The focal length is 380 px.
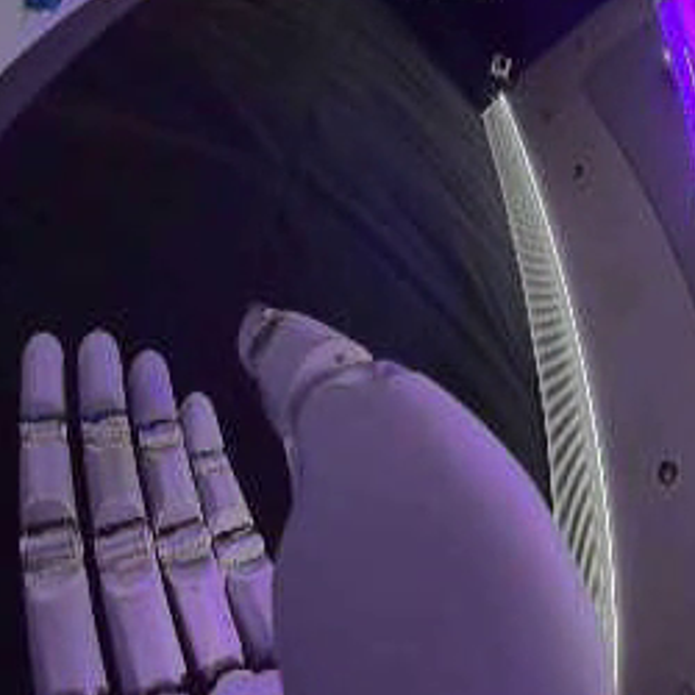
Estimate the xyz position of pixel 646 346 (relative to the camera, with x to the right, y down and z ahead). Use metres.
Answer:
(1.124, -0.060, 1.186)

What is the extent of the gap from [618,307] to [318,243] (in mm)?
1265

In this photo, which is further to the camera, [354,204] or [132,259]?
[354,204]

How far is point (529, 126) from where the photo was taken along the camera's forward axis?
2.124m

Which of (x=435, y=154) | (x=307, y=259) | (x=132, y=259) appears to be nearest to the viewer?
(x=132, y=259)

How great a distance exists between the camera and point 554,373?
135.3cm

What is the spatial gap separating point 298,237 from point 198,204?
211 millimetres

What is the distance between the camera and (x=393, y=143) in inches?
48.28

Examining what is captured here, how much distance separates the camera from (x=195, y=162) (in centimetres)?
66.6

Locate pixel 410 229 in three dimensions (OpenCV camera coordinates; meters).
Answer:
(0.179, -0.275, 1.078)

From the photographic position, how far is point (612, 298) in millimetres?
1358

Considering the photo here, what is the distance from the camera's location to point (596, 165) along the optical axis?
5.383 ft

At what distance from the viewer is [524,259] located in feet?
5.428

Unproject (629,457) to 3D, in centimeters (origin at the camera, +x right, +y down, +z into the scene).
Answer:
(99.5, 25.5, 109.0)

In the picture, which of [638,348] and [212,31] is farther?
[638,348]

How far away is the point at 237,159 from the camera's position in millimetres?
738

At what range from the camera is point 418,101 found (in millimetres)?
1566

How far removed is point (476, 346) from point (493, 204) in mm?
866

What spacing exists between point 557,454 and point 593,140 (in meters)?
1.410

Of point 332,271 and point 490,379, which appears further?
point 490,379

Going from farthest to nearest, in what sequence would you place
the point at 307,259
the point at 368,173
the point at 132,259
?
the point at 368,173 > the point at 307,259 > the point at 132,259

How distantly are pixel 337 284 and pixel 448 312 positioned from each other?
1.342ft

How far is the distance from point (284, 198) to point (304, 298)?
0.197m
